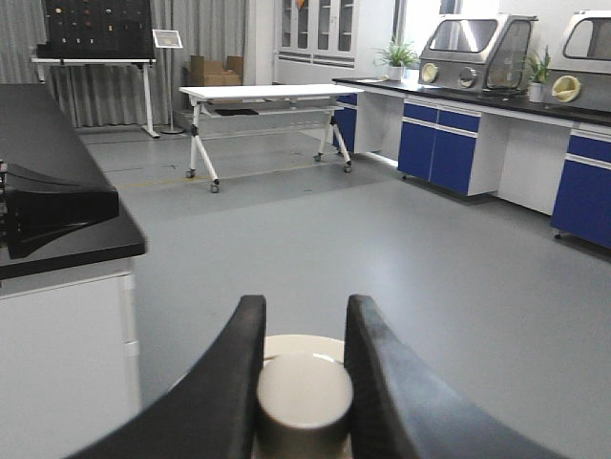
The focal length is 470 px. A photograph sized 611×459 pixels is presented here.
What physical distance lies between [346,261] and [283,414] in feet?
8.201

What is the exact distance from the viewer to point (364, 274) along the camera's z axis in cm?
243.2

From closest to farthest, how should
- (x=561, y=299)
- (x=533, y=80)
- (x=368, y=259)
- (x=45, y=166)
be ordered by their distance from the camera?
(x=45, y=166), (x=561, y=299), (x=368, y=259), (x=533, y=80)

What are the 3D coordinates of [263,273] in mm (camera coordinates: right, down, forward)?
(-200, 303, 2400)

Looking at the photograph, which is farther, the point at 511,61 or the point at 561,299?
the point at 511,61

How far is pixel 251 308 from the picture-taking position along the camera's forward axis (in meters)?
0.109

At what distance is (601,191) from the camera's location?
2.613 m

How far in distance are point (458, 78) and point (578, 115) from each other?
1.043m

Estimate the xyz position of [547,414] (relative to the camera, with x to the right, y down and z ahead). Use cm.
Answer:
(80.5, 65.7, 155.9)

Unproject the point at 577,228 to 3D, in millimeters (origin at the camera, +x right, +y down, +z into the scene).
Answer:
(1601, 77, 2767)

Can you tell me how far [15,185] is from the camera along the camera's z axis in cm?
34.5

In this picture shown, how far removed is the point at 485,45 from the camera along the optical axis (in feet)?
11.149

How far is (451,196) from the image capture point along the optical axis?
3.637 metres

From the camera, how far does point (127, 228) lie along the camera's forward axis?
93.3cm

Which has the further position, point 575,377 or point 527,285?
point 527,285

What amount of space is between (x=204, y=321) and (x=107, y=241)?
1190 millimetres

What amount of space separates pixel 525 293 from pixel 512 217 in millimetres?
1103

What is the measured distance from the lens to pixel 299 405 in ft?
0.286

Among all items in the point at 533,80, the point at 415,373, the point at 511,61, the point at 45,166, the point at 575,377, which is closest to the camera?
the point at 415,373

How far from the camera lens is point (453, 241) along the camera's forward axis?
286.7cm

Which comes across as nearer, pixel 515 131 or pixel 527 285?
pixel 527 285

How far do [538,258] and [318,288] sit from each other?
134.1 cm

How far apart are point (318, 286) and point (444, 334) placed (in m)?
0.630
